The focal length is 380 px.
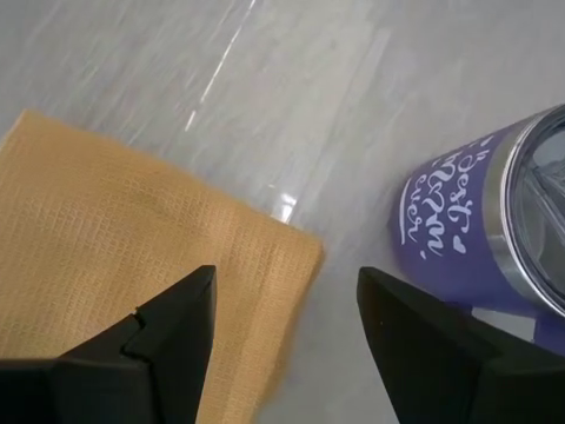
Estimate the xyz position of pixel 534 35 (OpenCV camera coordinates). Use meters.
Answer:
(0.184, -0.129, 0.293)

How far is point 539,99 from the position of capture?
0.288 metres

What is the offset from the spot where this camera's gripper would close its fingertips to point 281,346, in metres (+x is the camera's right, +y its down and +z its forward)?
(-0.002, 0.052, 0.094)

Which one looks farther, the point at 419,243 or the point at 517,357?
the point at 419,243

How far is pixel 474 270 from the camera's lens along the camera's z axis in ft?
0.612

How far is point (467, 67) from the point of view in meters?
0.280

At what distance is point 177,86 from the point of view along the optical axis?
24.0 centimetres

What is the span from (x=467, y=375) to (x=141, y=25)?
25.9 cm

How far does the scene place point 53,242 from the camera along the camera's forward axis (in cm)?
19.2

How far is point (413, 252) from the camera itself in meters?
0.233

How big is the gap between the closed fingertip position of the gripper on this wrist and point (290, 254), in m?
0.105

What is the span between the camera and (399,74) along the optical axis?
10.62 inches

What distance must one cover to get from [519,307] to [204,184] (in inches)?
6.66

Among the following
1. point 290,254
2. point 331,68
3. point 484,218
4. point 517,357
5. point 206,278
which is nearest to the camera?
point 517,357

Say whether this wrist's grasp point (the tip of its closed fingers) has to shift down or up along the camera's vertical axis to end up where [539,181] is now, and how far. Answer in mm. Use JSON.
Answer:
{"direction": "up", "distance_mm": 33}

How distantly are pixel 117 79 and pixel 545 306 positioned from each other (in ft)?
0.833

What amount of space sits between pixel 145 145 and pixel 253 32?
10.4cm

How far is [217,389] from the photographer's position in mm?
195

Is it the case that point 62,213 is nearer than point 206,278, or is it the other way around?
point 206,278

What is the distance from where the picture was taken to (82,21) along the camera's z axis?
9.16 inches

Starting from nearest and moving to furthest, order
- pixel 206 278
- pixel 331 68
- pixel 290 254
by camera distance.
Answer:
pixel 206 278, pixel 290 254, pixel 331 68

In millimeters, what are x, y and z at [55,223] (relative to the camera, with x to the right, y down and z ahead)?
(-120, 6, 192)

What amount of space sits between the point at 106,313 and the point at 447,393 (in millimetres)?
179

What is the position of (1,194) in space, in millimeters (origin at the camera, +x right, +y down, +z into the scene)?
(-144, -9, 183)

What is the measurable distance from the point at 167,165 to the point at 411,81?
0.175 metres

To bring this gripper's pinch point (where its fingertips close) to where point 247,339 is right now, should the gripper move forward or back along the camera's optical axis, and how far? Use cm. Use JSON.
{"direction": "forward", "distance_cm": 9.2}
